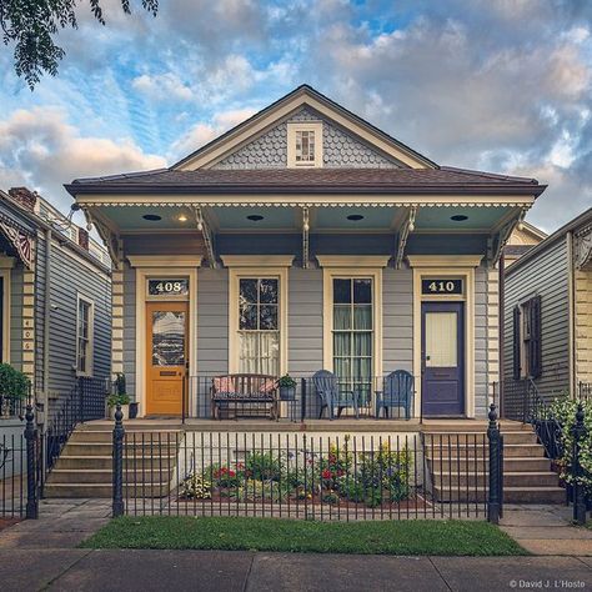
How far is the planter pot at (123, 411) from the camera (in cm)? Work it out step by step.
Edge pixels: (108, 412), (129, 412)
Real size: about 37.0 cm
Apparent size = 129 - 108 = 21 px
Focal length: about 670 px
Distance from the camera = focal length * real size / apparent size = 670 * 37.0 / 21 = 1180.5 cm
